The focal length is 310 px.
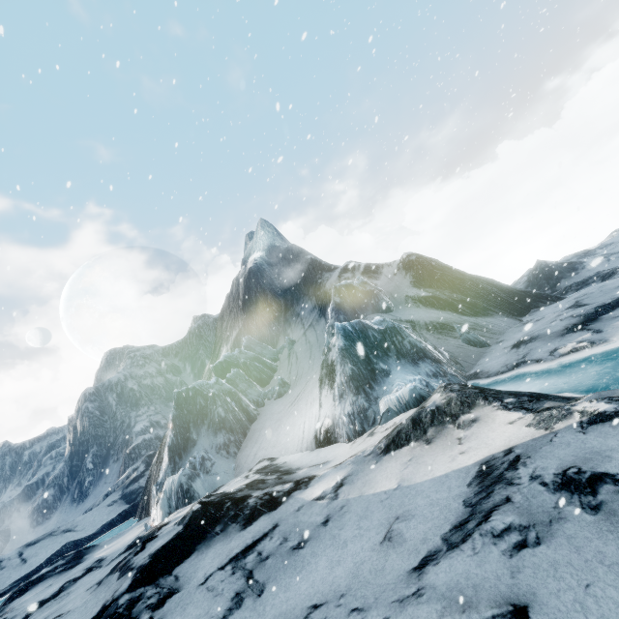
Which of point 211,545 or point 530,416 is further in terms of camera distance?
point 211,545

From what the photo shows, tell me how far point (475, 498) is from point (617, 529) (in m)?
2.09

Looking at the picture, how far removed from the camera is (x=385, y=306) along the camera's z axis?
87.4 ft

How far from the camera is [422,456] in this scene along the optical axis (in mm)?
8062

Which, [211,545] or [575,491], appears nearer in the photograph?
[575,491]

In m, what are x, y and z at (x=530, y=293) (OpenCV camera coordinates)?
(19.09, -1.38, 26.73)

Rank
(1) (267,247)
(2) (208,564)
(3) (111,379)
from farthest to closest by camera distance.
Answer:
(3) (111,379), (1) (267,247), (2) (208,564)

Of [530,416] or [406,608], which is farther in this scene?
[530,416]

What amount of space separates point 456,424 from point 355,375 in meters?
8.80

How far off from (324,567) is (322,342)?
962 inches

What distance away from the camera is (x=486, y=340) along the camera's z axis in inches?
774

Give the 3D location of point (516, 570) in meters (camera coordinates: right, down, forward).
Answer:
(2.40, 3.02, 3.58)

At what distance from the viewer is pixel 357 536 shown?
21.1 feet

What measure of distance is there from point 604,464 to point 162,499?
67.5ft

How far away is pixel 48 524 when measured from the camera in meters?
47.4

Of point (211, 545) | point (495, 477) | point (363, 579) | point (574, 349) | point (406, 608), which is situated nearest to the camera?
point (406, 608)

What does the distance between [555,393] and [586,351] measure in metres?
2.97

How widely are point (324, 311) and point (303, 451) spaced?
20.2m

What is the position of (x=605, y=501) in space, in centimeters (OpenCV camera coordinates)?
(358, 232, 374)

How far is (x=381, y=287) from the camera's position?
3183 cm

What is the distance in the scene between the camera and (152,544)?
995cm

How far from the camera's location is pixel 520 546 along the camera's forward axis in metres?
3.82

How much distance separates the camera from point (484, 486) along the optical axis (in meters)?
5.39
